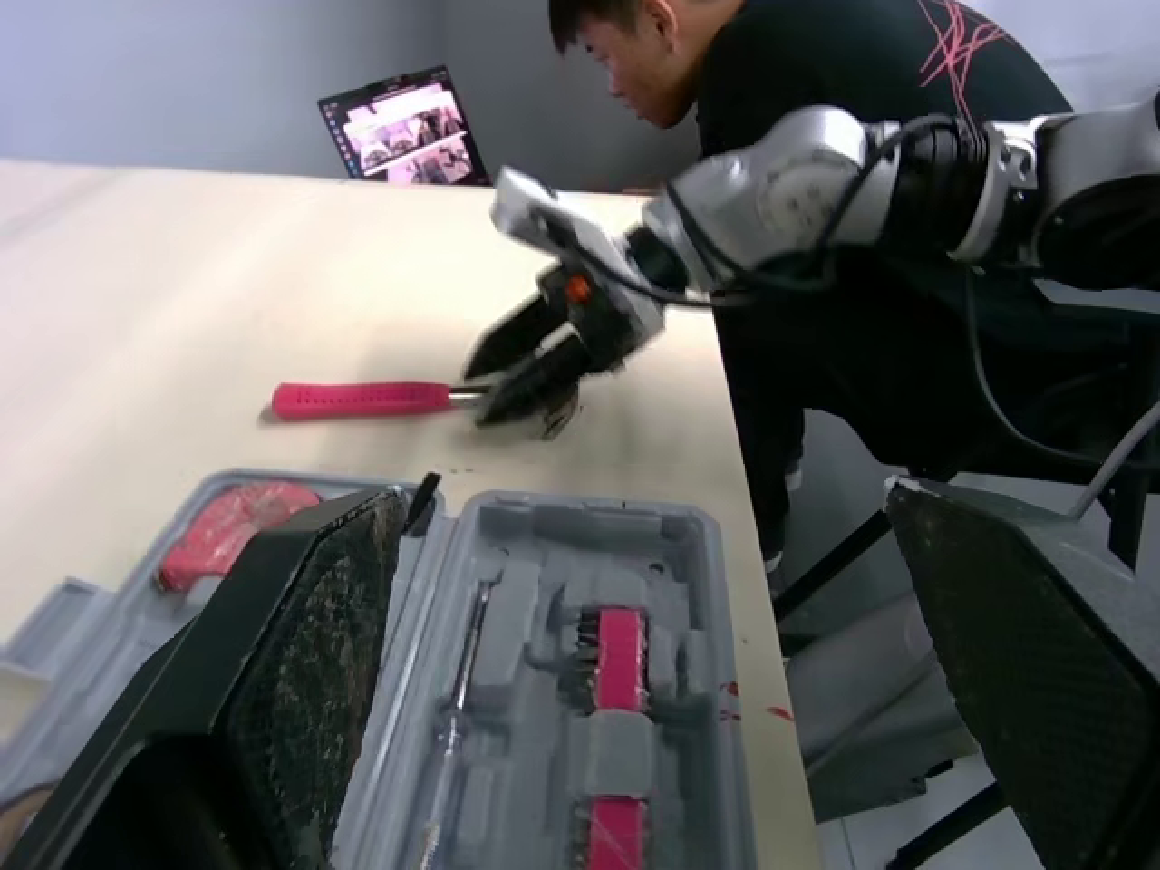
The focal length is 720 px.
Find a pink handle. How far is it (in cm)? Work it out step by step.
Location: (408, 397)
Edges: (272, 402), (450, 399)
Span in pixels = √((450 - 272)² + (402 - 399)²) = 178 px
Actual span ≈ 9.9 cm
Depth = focal length · actual span / span in pixels = 720 · 9.9 / 178 = 40.0 cm
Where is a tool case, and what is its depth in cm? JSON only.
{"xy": [557, 760], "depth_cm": 24.4}
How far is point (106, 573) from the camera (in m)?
0.303
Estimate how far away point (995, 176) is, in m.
0.323
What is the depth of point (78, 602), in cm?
28.3
